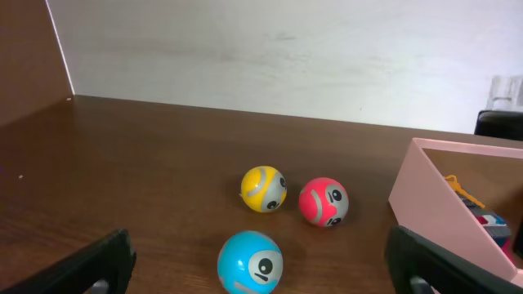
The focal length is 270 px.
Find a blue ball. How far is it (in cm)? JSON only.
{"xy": [249, 257], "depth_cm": 22.1}
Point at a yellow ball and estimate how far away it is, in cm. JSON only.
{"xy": [264, 187], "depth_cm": 32.1}
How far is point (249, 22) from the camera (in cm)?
56.2
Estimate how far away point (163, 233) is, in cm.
31.2
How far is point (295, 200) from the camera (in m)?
0.38
